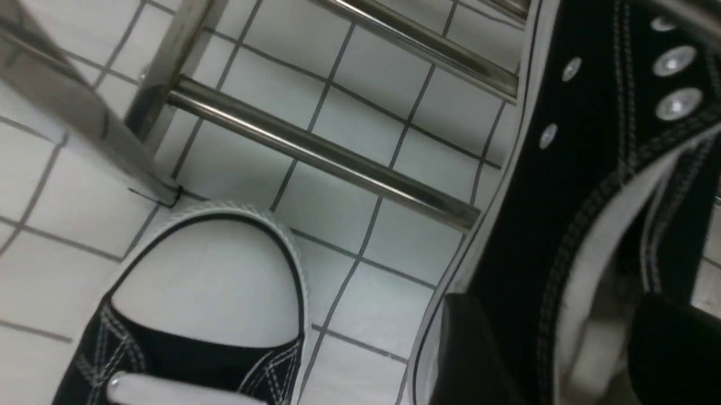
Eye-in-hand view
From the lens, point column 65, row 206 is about 22.6 cm away.
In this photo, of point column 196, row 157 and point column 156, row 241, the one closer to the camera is point column 156, row 241.
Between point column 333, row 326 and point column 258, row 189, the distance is 7.7 cm.
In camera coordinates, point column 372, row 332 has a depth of 25.5 cm.
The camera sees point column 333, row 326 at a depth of 25.0 cm.
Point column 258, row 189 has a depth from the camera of 24.8 cm.
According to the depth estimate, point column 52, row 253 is 22.0 cm from the camera.
